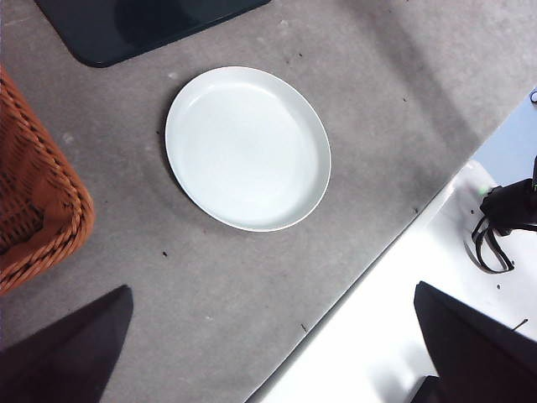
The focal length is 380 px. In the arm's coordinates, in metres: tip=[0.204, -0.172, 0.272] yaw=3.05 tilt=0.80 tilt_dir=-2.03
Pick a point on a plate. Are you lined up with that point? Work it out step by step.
Plate: pixel (247, 148)
Going straight down, the gripper lands at: (178, 333)
Gap right in the image ≈ 0.057 m
Gap up in the image ≈ 0.193 m
Image right, in the arm's axes = (cos(yaw), sin(yaw)) = (cos(3.05), sin(3.05)) = (-0.996, 0.091)
Image up, in the arm's axes = (-sin(yaw), cos(yaw)) = (-0.091, -0.996)
Move = gap right × image right + gap up × image up = 0.057 × (-0.996, 0.091) + 0.193 × (-0.091, -0.996) = (-0.074, -0.187) m
Goal = tip + move = (0.204, -0.172) + (-0.074, -0.187) = (0.130, -0.359) m
Distance to move = √((-0.074)² + (-0.187)²) = 0.201 m
Lined up (within 0.02 m)? 0.201 ≥ 0.02, so no
